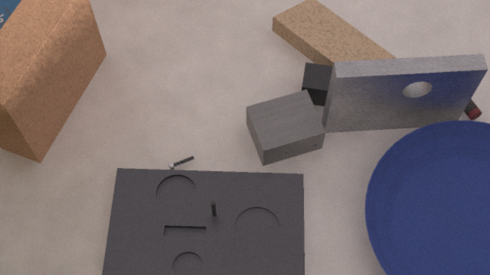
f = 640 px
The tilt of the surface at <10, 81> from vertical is 90 deg.
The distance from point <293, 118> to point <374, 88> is 10.0 cm.
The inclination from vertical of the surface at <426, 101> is 0 deg.
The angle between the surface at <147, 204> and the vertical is 90 deg.
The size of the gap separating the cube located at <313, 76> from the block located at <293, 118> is 0.5 cm.
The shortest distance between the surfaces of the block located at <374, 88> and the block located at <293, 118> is 1.0 cm.
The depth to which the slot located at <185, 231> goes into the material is 0.6 cm.
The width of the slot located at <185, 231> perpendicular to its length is 1.2 cm.
